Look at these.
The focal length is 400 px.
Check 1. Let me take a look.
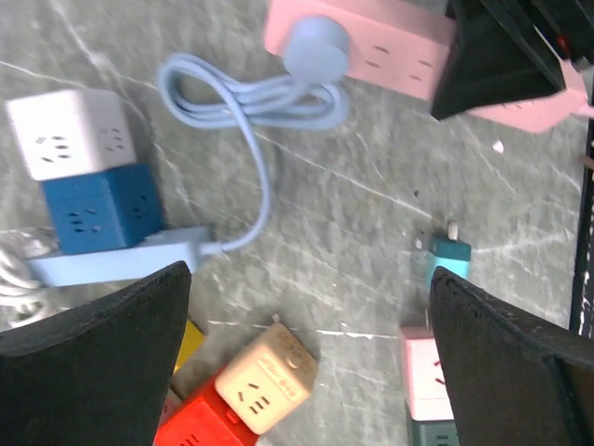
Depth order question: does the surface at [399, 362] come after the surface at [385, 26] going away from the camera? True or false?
true
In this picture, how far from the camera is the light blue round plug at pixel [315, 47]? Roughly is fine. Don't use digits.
twenty-one centimetres
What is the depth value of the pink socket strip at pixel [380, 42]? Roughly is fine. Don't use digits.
twenty-two centimetres
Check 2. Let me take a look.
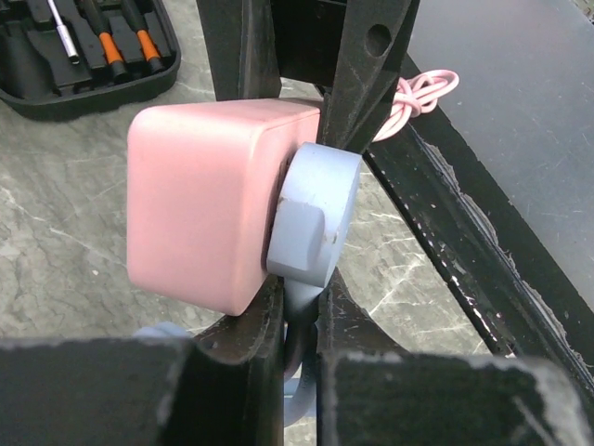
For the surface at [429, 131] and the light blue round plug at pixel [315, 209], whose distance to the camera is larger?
the surface at [429, 131]
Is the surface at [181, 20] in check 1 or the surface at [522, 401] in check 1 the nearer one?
the surface at [522, 401] in check 1
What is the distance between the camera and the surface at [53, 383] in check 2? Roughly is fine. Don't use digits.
three centimetres
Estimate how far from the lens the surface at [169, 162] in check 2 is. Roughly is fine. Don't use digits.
eight centimetres
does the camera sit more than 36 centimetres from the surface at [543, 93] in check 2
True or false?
true
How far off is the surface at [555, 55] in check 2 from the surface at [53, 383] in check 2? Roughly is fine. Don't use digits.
sixty-eight centimetres
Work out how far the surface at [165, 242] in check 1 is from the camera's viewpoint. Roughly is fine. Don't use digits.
thirty-two centimetres
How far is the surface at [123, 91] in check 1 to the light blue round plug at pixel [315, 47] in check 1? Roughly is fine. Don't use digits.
twenty-three centimetres
